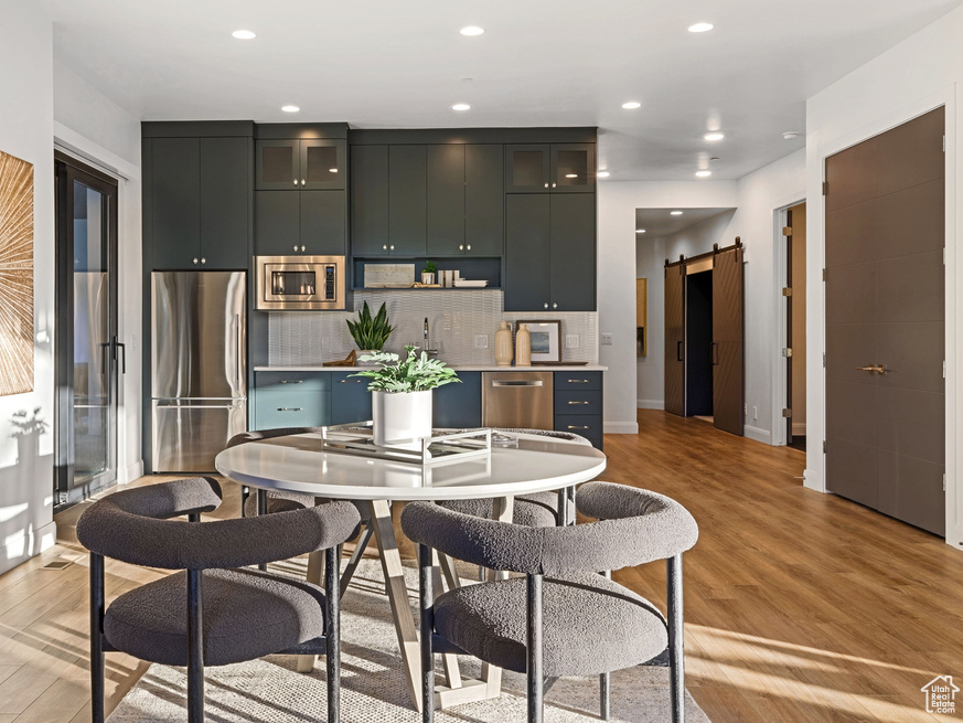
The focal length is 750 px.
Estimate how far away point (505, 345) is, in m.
6.102
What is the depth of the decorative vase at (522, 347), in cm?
610.7
